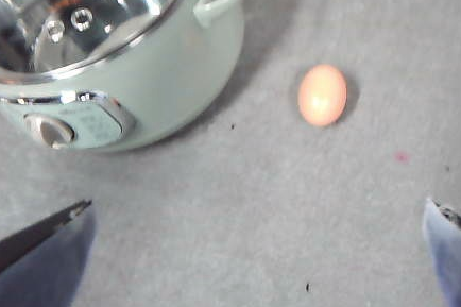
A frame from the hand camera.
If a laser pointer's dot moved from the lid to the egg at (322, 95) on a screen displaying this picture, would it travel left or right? right
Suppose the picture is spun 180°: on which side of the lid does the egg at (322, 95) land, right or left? left
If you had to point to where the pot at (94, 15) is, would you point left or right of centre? left
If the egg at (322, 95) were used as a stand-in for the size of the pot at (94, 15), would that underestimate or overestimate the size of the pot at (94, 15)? underestimate
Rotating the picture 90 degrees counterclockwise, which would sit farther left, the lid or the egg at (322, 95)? the lid
